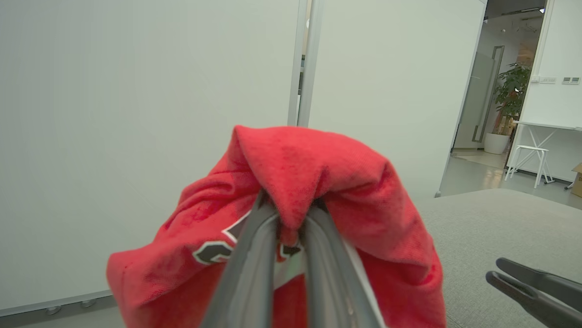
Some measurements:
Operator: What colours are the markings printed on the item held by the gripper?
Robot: Black and white
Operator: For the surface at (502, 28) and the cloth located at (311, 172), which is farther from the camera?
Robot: The surface at (502, 28).
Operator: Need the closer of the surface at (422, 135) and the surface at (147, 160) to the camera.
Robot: The surface at (147, 160).
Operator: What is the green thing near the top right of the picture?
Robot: It is a leafy plant in a white pot.
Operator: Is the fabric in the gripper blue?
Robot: No, it's red.
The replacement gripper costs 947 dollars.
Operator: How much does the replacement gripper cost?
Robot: The replacement gripper costs 947 dollars.
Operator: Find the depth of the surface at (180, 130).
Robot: Around 63.5 centimeters.
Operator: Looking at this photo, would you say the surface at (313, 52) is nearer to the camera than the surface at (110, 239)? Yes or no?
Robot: No.
